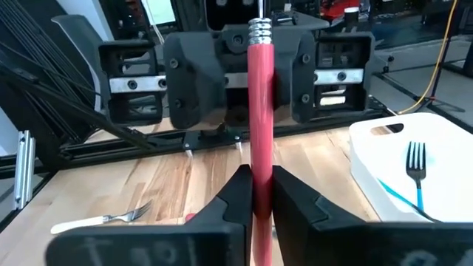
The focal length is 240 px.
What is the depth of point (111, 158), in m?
0.530
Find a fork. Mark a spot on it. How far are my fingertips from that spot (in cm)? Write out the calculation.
Where the fingertips would meet: at (264, 173), depth ≈ 10.9 cm
Fork: at (134, 214), depth ≈ 38.9 cm
Ahead = object depth - fingertip depth = 38.9 - 10.9 = 28.0 cm
Right of the fingertips ≈ -18.5 cm
Down from the fingertips ≈ 11.5 cm
Straight-line distance = √(ahead² + right² + down²) = √(28.0² + (-18.5)² + 11.5²) = 35.5 cm
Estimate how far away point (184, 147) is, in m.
0.498
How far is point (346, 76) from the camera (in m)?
0.166
